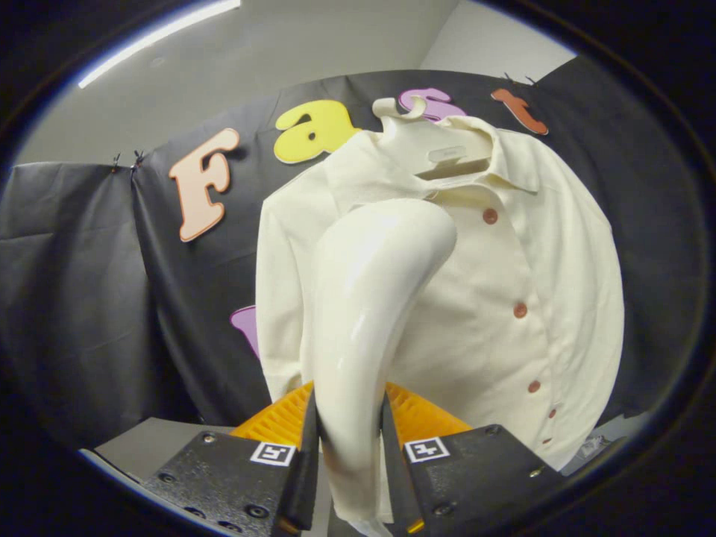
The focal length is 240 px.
Is the garment steamer at <365, 313> at a shallower depth than the shirt at <518, 283>? Yes
depth of pixel <264, 385> 55.4 centimetres
Any idea how far the garment steamer at <365, 313> is from the shirt at <518, 283>? 16.4 centimetres
